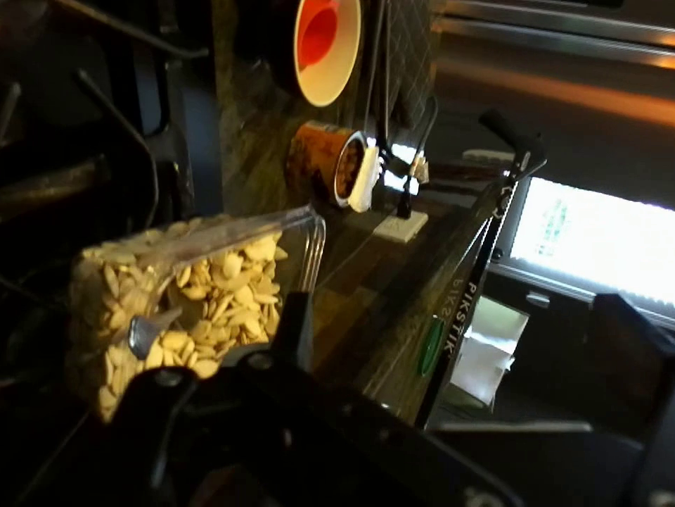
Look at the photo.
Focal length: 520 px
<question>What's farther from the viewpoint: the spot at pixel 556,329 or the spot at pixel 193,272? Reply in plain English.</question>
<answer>The spot at pixel 556,329 is more distant.</answer>
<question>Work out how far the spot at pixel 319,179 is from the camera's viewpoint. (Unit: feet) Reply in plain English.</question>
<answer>Roughly 1.8 feet.</answer>
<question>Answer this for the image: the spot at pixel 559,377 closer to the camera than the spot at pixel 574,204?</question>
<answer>no</answer>
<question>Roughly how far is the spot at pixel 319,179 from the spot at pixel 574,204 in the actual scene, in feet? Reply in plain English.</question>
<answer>approx 8.2 feet</answer>
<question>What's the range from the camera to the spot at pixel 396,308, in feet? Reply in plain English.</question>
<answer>It's 2.2 feet away.</answer>
